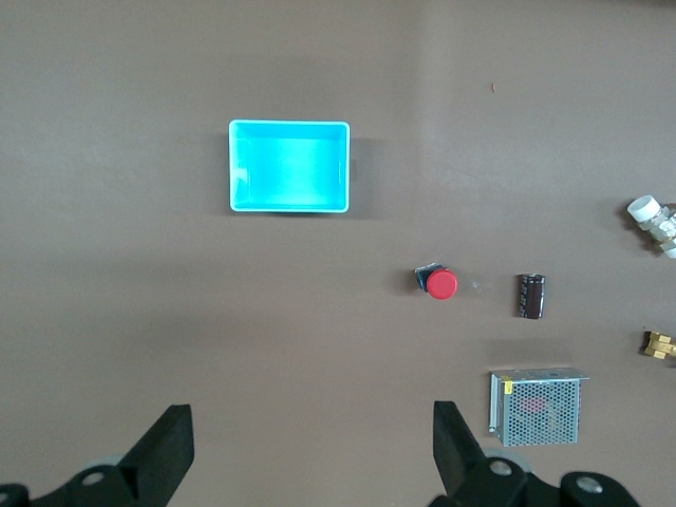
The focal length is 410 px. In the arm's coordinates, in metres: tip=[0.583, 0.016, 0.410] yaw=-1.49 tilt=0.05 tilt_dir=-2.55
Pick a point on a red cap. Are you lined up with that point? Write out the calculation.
Red cap: pixel (442, 282)
Where the gripper would land: (327, 264)
Offset right in the image ~ 0.142 m
Offset up in the image ~ -0.015 m
Image right, in the arm's axes = (cos(yaw), sin(yaw)) = (cos(-1.49), sin(-1.49)) = (0.081, -0.997)
Image up, in the arm's axes = (-sin(yaw), cos(yaw)) = (0.997, 0.081)
Move = offset right * image right + offset up * image up = 0.142 * (0.081, -0.997) + (-0.015) * (0.997, 0.081) = (-0.003, -0.143) m
Target = tip + move = (0.583, 0.016) + (-0.003, -0.143) = (0.580, -0.127) m
Distance to move = sqrt((-0.003)**2 + (-0.143)**2) = 0.143 m
Lined up (within 0.02 m)? 0.143 >= 0.02, so no
